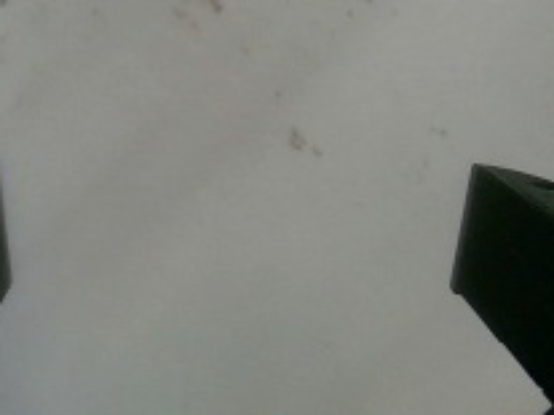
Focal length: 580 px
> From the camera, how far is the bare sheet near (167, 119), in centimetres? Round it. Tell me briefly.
The distance between the lens and the bare sheet near (167, 119) is 24 centimetres.
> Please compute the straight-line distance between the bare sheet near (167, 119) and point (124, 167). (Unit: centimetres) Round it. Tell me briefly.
Measured in 3D, the distance from the bare sheet near (167, 119) to point (124, 167) is 3 centimetres.
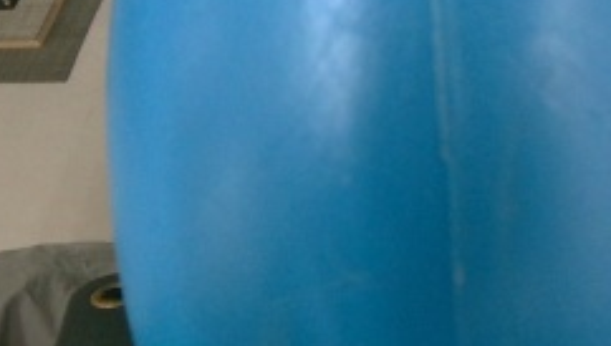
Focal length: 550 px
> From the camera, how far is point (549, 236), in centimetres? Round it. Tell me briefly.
The distance between the lens and point (549, 236) is 5 centimetres.
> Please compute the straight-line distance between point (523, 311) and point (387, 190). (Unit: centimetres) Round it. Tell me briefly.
Measured in 3D, the distance from point (523, 311) to point (387, 190) is 2 centimetres.
